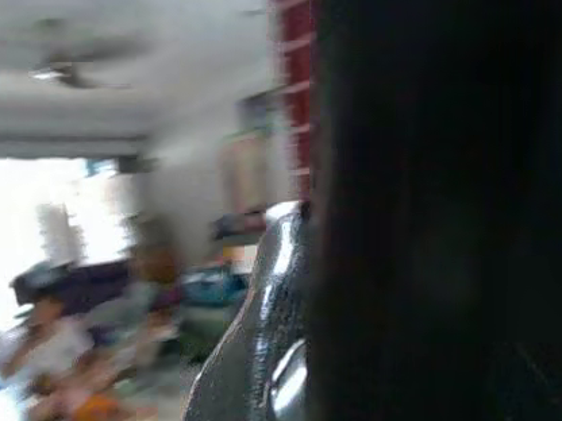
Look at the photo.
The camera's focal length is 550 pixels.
Euclidean the surface at (355, 335)–the surface at (369, 305):
0.4 centimetres
depth reading for the surface at (455, 194):
5.4 centimetres
depth reading for the surface at (246, 374):
6.3 centimetres
the surface at (424, 8) z-depth:
5.1 centimetres
camera depth of the surface at (369, 305):
5.9 centimetres
the surface at (355, 335) depth:
5.9 centimetres
the surface at (430, 122) camera depth:
5.3 centimetres
